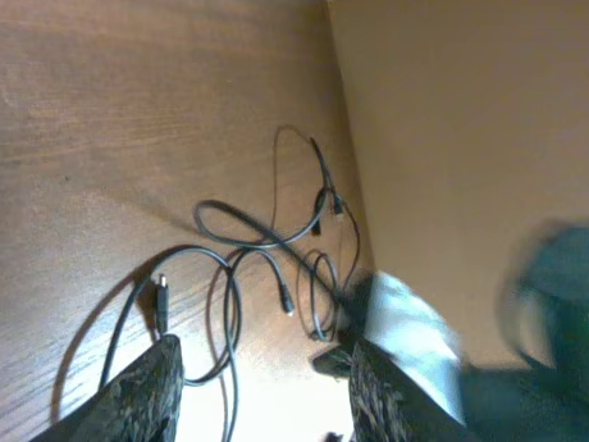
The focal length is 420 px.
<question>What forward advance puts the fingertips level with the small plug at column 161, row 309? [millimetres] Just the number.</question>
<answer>225</answer>
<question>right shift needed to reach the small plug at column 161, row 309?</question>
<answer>No</answer>
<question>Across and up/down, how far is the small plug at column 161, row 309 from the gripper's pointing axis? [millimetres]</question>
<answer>101 to the left and 170 down</answer>
